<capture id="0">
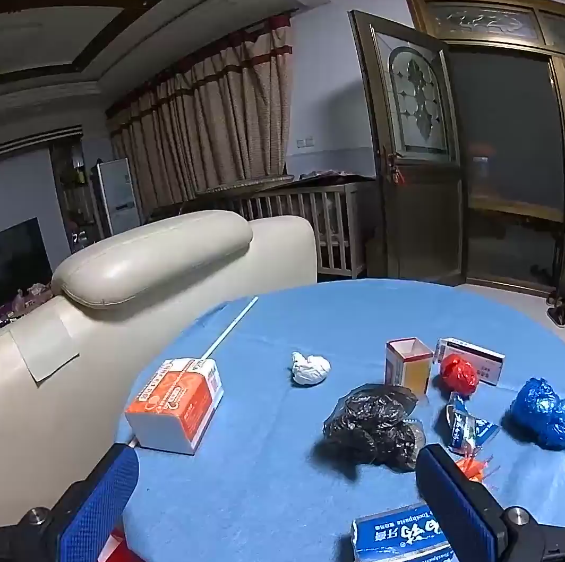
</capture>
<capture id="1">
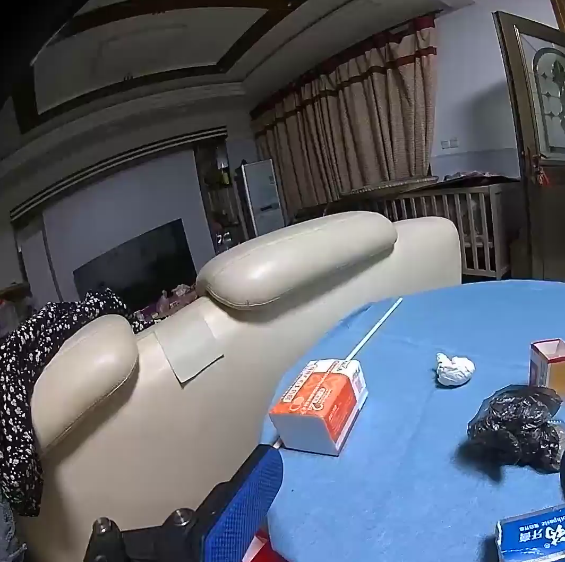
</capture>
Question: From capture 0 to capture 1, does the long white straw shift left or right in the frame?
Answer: right

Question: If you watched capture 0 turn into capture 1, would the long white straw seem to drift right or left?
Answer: right

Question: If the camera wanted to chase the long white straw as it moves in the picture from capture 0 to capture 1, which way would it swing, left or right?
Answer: right

